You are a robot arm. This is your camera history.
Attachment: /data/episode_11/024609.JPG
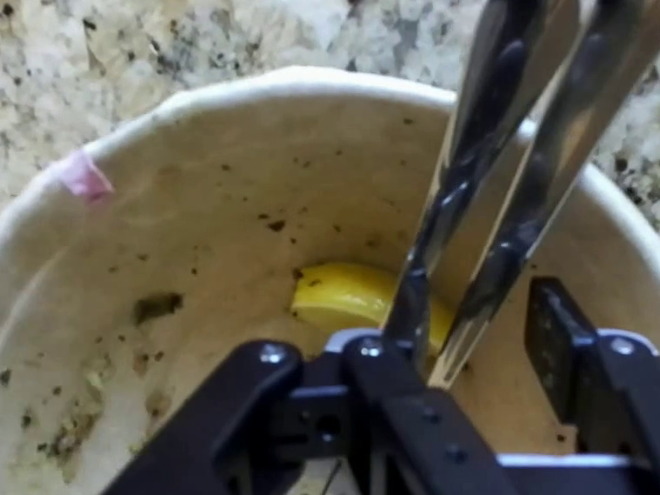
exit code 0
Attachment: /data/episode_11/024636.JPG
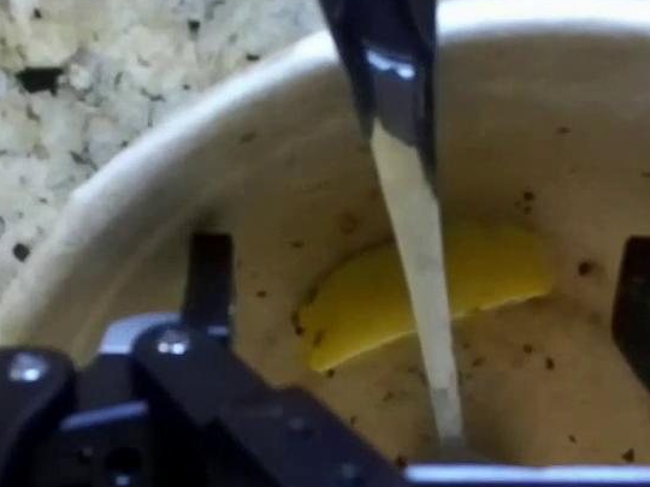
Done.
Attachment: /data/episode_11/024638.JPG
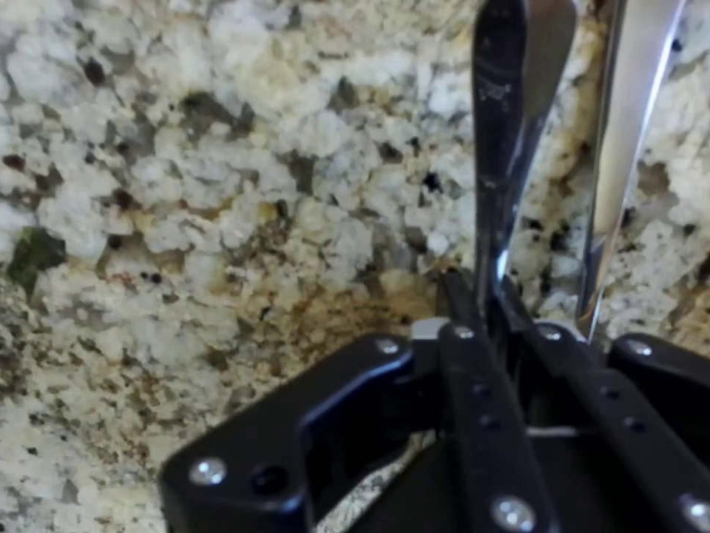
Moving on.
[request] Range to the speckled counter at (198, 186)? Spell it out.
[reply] Seventeen centimetres
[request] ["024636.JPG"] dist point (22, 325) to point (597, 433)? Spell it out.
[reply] Thirteen centimetres
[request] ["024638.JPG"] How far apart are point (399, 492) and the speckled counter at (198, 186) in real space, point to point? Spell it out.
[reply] Twelve centimetres
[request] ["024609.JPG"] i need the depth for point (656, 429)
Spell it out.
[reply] Nine centimetres
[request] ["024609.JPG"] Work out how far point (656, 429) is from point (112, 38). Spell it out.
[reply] Nineteen centimetres
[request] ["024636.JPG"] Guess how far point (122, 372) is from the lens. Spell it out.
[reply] Twelve centimetres
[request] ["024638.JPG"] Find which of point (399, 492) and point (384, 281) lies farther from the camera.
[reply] Point (384, 281)
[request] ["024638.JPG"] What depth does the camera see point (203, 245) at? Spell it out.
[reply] Eighteen centimetres
